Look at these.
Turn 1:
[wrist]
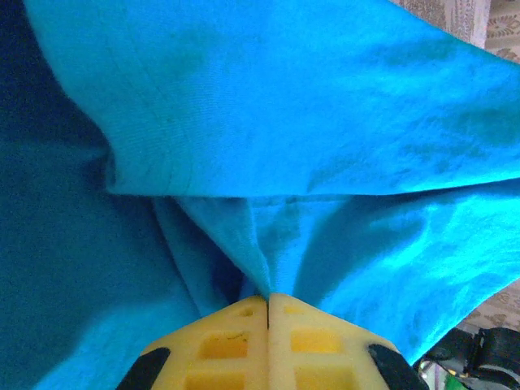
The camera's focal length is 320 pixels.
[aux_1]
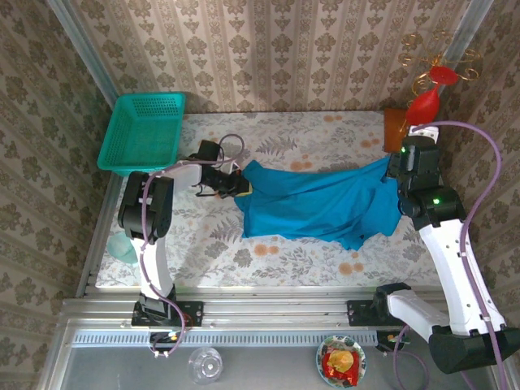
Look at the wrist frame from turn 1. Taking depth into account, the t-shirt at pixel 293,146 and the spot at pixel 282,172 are 1.2 cm apart.
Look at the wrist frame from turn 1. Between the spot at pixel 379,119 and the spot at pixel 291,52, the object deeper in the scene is the spot at pixel 379,119.
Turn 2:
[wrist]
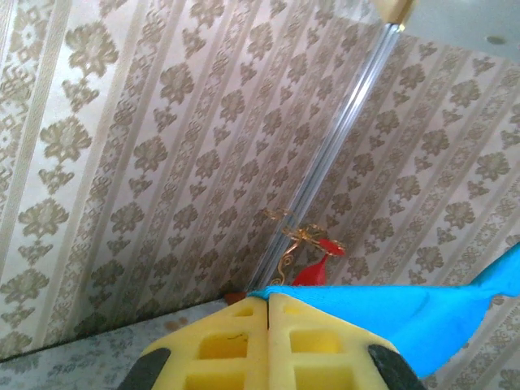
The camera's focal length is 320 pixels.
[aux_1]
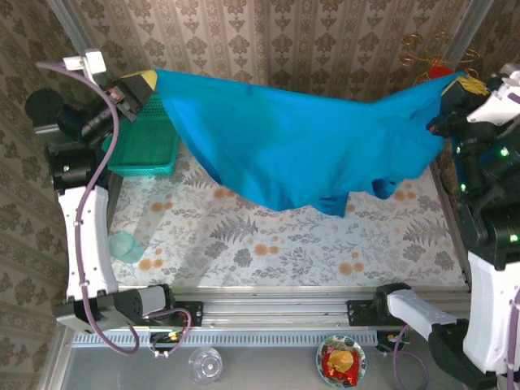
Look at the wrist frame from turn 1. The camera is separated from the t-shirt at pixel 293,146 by 13.0 cm.
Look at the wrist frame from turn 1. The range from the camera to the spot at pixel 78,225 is 9.0 cm.
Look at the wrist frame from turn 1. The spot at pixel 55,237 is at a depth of 8.7 cm.
